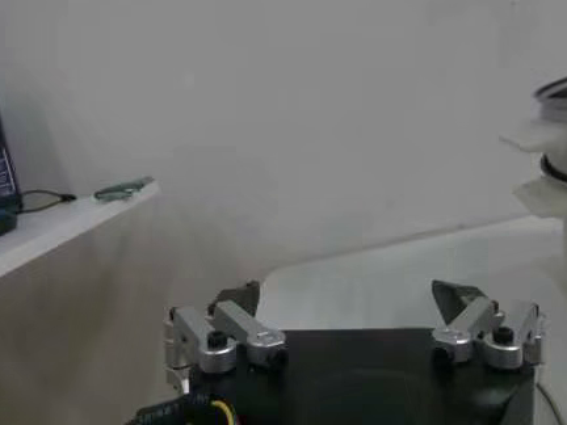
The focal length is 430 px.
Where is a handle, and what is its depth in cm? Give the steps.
Position in the image: (546, 197)
Edges: (544, 217), (561, 186)
Apparent span = √((561 - 544)² + (217 - 186)²) = 35 px
True span ≈ 3.2 cm
Distance = focal length · true span / apparent span = 430 · 3.2 / 35 = 39.3 cm
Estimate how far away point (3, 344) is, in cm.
89.4
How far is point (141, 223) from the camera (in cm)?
79.2
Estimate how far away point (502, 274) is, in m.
0.537
